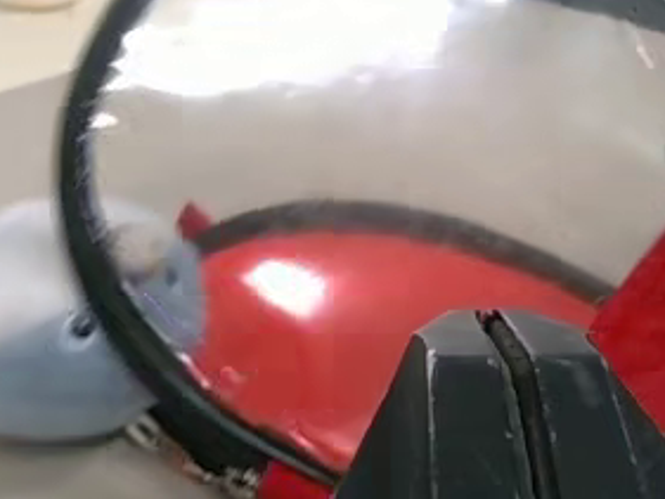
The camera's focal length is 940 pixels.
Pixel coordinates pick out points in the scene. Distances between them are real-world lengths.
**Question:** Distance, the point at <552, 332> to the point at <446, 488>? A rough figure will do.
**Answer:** Roughly 1 in

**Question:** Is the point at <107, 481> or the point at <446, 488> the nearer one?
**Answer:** The point at <446, 488>

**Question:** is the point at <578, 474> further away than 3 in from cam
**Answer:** Nope

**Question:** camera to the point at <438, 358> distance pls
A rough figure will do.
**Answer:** Roughly 3 in

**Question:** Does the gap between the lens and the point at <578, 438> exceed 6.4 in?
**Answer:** Nope

